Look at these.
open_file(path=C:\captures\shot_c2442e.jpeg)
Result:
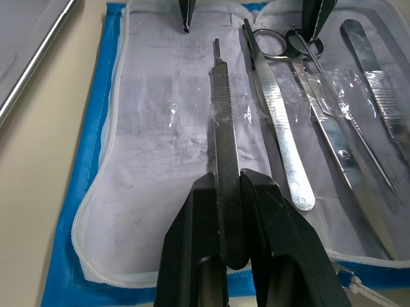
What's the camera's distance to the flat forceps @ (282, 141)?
0.119 m
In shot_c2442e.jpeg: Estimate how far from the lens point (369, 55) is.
0.146 m
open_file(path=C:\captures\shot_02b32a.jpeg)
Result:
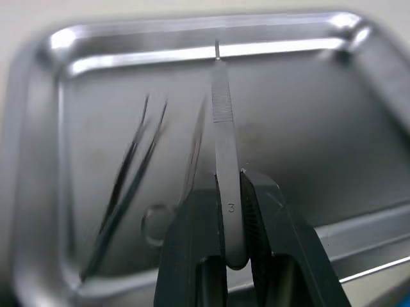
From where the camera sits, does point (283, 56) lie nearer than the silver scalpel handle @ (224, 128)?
no
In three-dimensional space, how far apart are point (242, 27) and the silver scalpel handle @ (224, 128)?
0.160 m
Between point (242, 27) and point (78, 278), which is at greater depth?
point (242, 27)
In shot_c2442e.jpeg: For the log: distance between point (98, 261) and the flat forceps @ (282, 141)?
0.093 m
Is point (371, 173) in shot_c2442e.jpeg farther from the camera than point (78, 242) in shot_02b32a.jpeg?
no
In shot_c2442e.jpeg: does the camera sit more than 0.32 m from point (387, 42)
no
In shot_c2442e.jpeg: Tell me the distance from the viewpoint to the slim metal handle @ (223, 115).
0.128 m
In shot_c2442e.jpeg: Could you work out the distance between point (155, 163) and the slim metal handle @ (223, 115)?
0.041 m
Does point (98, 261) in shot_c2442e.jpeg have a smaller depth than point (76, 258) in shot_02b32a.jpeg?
yes
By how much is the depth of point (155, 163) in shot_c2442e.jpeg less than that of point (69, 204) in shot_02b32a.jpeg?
0.025 m
